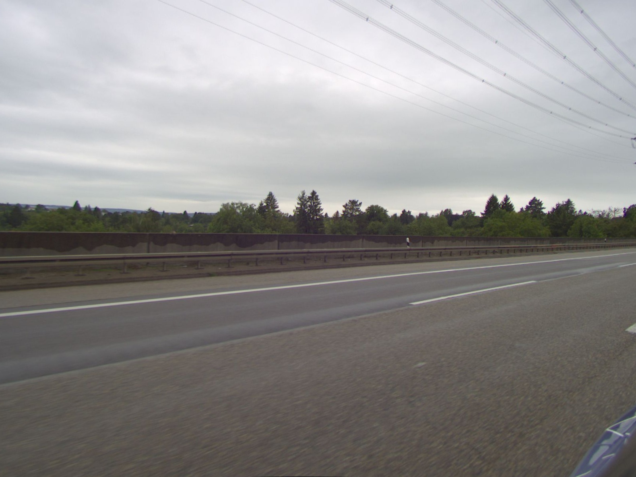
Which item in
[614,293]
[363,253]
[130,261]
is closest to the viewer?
[614,293]

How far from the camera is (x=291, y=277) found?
43.2 ft

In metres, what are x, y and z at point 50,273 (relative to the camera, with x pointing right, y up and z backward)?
(-8.30, -1.04, -11.92)

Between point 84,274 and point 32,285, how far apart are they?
63.9 inches

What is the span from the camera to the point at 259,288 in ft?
34.6

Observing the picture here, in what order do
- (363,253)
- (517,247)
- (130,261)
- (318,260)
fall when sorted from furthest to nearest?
(517,247)
(363,253)
(318,260)
(130,261)

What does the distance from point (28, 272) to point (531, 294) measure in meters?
14.3

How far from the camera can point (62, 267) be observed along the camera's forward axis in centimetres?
1245

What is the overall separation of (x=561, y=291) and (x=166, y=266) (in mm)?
12175

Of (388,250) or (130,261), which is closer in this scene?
(130,261)

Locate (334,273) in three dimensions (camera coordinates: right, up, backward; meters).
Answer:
(0.59, -1.24, -14.70)

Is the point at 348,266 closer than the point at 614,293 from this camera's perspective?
No

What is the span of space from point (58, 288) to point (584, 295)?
13266 mm

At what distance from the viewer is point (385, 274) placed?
14.4 meters

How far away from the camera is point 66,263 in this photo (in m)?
11.5

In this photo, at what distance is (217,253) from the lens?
49.0ft

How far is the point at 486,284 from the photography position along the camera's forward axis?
11794 mm

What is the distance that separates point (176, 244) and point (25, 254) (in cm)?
481

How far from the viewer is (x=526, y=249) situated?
125 ft

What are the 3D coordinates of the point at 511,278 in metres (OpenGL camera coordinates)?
(6.28, -1.25, -13.13)

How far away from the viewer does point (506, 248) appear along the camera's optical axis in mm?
34940

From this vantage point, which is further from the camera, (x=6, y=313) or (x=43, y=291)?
(x=43, y=291)

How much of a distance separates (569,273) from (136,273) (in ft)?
52.6
